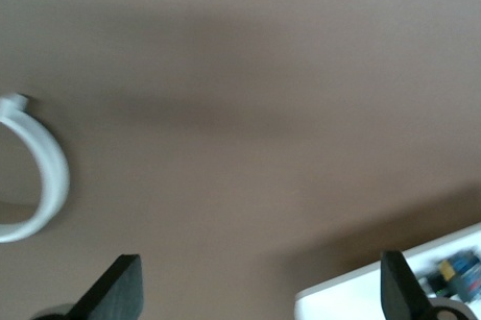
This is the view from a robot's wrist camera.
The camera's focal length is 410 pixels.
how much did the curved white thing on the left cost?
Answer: can't tell its price from a photo
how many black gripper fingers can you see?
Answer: there are two gripper fingers in view.
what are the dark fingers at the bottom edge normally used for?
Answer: gripping and picking things up
How far from the camera would you say the white curved strip seen at <54, 175> is?
Answer: 43.0 cm.
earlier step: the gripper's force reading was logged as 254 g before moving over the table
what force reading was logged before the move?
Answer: the logged force reading was 254 g.
